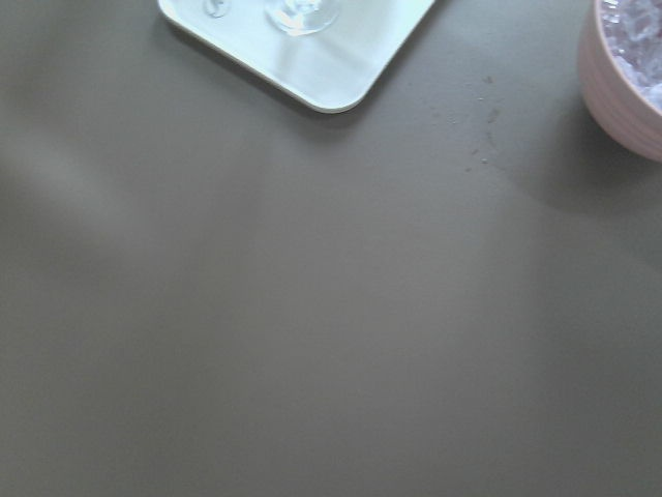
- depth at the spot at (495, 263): 40cm
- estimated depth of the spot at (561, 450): 36cm
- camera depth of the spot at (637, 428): 37cm
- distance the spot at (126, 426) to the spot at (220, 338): 9cm
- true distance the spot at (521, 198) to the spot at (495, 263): 6cm
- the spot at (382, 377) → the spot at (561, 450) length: 14cm
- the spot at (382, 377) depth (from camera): 37cm
